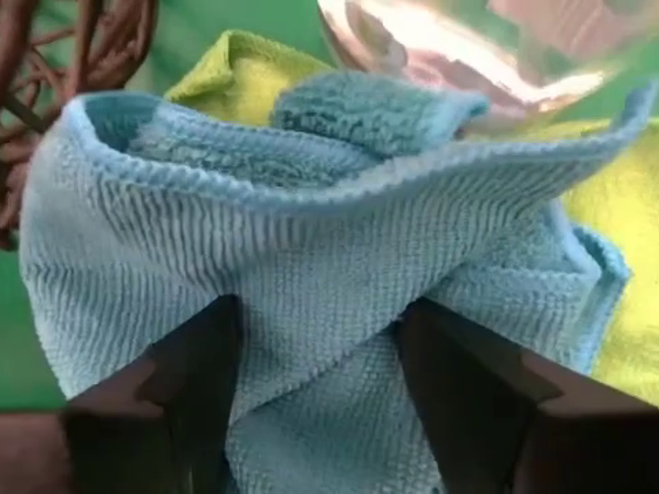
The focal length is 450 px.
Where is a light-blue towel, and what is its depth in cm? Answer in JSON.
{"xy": [301, 261], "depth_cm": 9.3}
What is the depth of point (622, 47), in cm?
12.0
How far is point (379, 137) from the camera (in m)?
0.091
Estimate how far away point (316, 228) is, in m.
0.087
